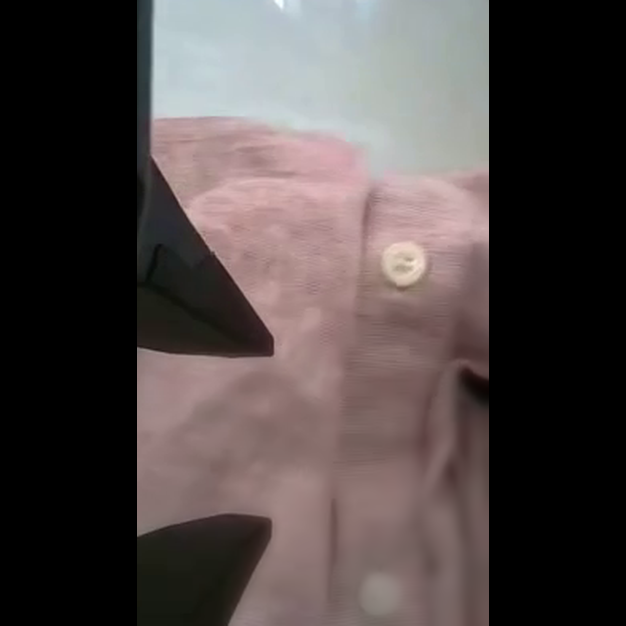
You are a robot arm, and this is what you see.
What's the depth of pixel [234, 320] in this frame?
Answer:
0.086 m
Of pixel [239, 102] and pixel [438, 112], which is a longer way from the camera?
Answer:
Pixel [438, 112]
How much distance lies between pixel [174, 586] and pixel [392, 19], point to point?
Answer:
0.342 m
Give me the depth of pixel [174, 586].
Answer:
0.071 m
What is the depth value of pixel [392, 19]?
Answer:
0.329 m
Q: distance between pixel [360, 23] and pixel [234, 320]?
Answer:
0.288 m
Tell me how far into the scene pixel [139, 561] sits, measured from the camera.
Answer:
0.081 m
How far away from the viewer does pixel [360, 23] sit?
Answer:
0.317 m
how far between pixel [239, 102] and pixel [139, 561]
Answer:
0.228 m
